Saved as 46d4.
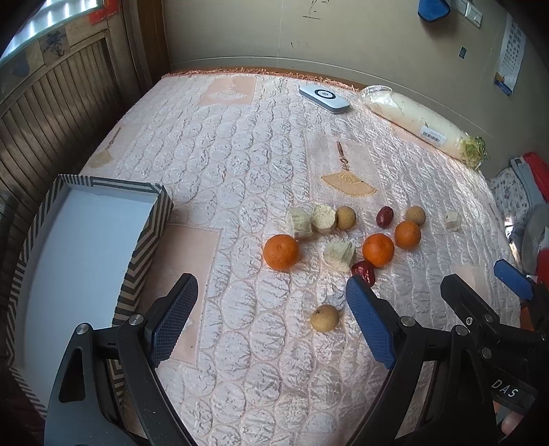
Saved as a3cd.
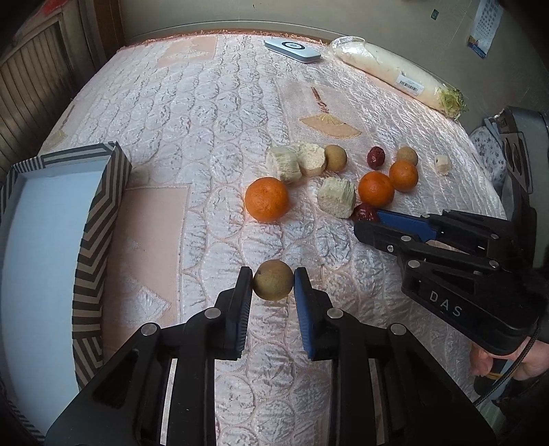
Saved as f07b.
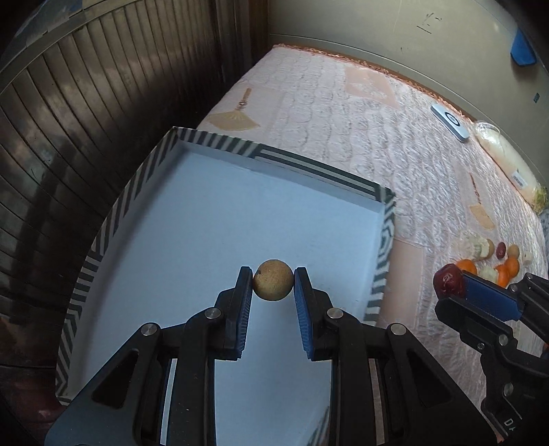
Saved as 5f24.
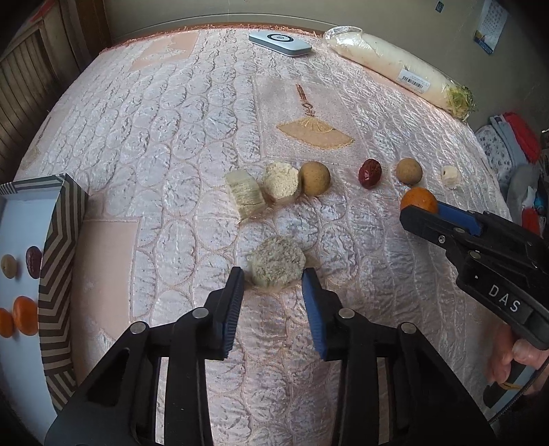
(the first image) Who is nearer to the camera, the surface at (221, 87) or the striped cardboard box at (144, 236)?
The striped cardboard box at (144, 236)
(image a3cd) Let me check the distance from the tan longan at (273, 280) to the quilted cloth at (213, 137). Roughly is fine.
Around 14 cm
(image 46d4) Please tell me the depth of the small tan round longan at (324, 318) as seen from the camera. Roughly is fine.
Around 16 cm
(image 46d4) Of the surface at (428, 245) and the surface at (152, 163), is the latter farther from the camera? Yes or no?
Yes
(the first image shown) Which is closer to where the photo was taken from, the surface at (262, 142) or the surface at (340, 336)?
The surface at (340, 336)
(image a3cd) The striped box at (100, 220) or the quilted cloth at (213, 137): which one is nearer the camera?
The striped box
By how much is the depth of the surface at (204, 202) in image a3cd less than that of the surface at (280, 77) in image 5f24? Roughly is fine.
6 cm
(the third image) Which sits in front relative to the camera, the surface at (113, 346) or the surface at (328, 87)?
The surface at (113, 346)
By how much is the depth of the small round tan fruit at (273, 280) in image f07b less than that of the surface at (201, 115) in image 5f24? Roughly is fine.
6 cm
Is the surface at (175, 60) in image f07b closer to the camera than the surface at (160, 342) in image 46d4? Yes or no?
No
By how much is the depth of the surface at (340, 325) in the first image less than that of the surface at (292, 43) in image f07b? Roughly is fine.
30 cm
